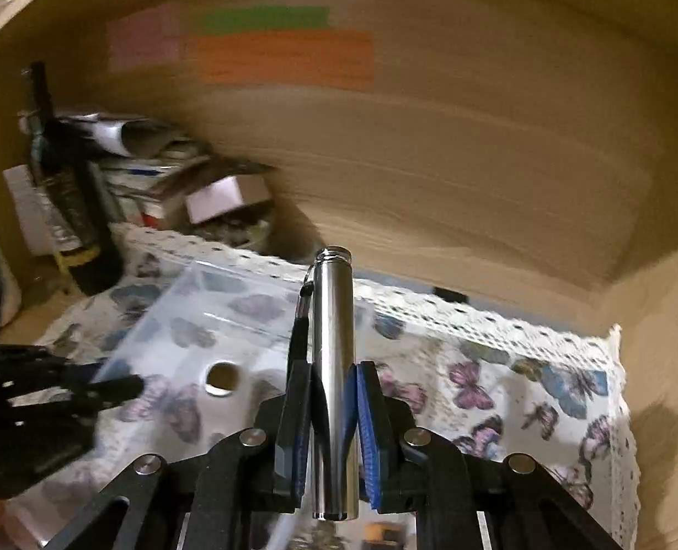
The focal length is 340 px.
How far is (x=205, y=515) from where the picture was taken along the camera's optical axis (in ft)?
0.17

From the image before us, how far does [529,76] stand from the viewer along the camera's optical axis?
0.782 ft

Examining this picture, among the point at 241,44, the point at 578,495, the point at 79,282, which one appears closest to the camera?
the point at 578,495

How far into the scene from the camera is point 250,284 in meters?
0.35

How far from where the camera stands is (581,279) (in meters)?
0.33

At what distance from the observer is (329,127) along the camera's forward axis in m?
0.34

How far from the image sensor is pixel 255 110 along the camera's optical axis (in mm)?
349

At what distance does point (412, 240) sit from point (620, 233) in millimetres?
253

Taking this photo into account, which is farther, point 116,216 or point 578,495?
point 116,216

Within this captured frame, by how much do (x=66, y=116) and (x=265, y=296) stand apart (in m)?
0.31

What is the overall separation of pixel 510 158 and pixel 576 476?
305 mm

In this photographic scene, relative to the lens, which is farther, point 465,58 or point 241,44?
point 241,44

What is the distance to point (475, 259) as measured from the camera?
1.225 feet

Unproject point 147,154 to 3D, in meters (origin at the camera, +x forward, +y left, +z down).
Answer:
(0.339, 0.225, -0.146)

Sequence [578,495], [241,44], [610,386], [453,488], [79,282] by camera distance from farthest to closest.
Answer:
1. [79,282]
2. [241,44]
3. [610,386]
4. [578,495]
5. [453,488]

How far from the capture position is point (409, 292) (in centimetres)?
33.5

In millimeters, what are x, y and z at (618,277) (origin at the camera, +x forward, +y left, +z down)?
(292, -321, -1)

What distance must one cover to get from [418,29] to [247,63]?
18.5 centimetres

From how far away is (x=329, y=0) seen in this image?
9.84 inches

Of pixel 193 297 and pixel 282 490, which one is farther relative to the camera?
pixel 193 297

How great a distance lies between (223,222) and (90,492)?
30.6 centimetres

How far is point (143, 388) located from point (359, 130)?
1.013 feet

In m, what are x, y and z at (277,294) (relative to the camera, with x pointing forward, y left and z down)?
(0.350, 0.064, 0.020)
